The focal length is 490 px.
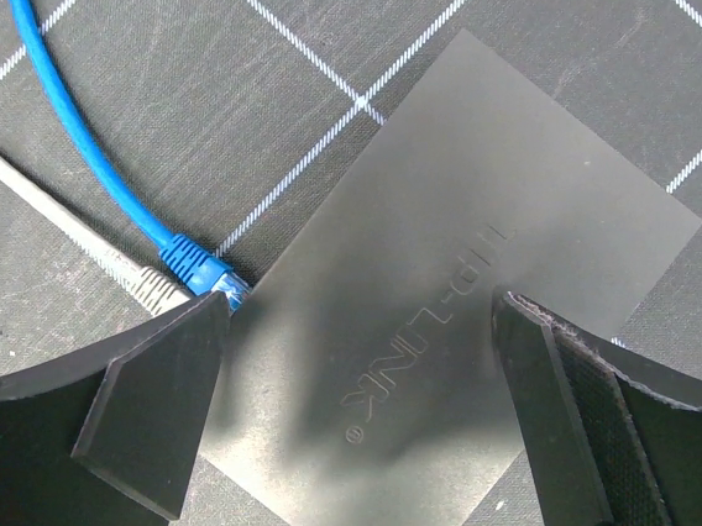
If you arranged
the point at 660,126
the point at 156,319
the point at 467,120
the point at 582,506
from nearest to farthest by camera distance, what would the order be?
1. the point at 582,506
2. the point at 156,319
3. the point at 467,120
4. the point at 660,126

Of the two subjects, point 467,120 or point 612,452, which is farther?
point 467,120

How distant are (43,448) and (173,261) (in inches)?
3.97

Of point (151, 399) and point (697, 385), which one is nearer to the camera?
point (697, 385)

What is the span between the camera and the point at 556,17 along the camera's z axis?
17.1 centimetres

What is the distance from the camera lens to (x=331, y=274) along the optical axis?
0.497 ft

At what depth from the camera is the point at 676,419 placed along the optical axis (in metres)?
0.064

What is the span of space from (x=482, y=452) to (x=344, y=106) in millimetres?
127

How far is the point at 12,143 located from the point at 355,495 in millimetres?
174

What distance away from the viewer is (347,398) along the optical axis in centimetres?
15.3

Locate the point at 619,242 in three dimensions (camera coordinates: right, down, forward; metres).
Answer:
(0.084, -0.006, 0.147)

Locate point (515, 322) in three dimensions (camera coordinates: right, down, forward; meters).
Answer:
(0.047, 0.017, 0.136)

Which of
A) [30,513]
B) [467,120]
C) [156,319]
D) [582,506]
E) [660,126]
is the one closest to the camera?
[30,513]

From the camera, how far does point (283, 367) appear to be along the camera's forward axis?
154 millimetres

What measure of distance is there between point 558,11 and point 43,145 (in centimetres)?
19.5

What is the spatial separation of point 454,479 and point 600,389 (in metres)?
0.082

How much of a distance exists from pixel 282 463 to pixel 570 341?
0.325ft

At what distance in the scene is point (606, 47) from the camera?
0.559 ft

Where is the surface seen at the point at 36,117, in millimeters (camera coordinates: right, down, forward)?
(-115, -53, 179)

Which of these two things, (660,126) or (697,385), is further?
(660,126)

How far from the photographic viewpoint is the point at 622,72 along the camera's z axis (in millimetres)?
170

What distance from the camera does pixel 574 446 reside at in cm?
9.7

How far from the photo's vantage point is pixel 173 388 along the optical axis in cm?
11.3
